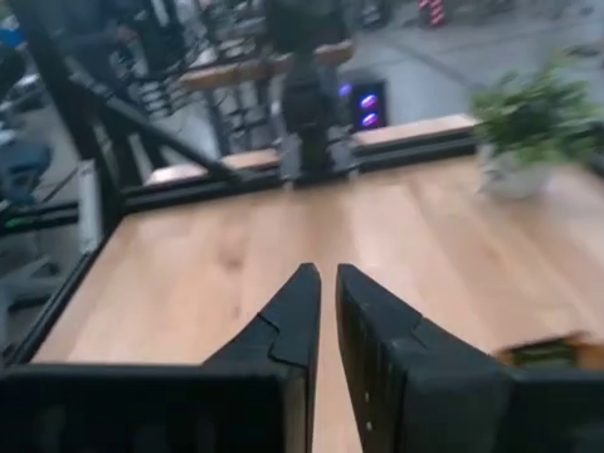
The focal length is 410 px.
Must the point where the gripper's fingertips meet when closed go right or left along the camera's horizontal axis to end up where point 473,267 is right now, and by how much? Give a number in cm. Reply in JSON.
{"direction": "right", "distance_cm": 17.8}

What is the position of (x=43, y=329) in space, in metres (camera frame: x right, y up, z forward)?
(-0.309, -0.123, 0.475)

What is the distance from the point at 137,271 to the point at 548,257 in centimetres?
49.6

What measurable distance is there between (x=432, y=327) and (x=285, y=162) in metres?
0.610

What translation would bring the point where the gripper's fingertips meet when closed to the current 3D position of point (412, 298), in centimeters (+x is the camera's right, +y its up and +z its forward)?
(10.5, -5.6, 31.1)

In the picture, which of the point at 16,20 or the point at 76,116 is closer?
the point at 16,20

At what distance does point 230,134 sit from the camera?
197.8 centimetres

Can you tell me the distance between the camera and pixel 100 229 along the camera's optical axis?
649 mm

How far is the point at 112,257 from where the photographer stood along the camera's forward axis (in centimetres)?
59.3

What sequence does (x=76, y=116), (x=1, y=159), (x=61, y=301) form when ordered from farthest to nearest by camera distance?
1. (x=1, y=159)
2. (x=76, y=116)
3. (x=61, y=301)

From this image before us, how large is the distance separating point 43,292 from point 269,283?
1.960 metres

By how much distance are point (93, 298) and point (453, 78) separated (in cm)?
366.5

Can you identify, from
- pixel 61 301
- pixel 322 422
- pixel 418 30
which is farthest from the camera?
pixel 418 30

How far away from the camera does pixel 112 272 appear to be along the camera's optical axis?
0.556 metres

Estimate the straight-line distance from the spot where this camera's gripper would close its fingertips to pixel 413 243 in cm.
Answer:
41.0

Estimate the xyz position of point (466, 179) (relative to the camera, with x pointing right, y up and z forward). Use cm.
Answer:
(24.0, 6.9, 60.7)

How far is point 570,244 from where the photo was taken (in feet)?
1.476

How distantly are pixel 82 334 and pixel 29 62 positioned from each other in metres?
0.400

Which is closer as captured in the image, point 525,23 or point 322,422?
point 322,422

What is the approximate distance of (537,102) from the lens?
0.482m

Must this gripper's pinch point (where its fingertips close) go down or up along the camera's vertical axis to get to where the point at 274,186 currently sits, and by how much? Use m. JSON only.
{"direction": "up", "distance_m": 0.085}

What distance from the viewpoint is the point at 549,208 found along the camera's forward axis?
512 mm

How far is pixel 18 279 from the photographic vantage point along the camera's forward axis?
76.12 inches

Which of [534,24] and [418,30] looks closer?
[534,24]

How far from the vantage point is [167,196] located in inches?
27.60

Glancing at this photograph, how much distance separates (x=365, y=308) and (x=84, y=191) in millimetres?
665

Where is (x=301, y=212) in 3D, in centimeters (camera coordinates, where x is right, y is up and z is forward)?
(-0.2, 2.2, 61.0)
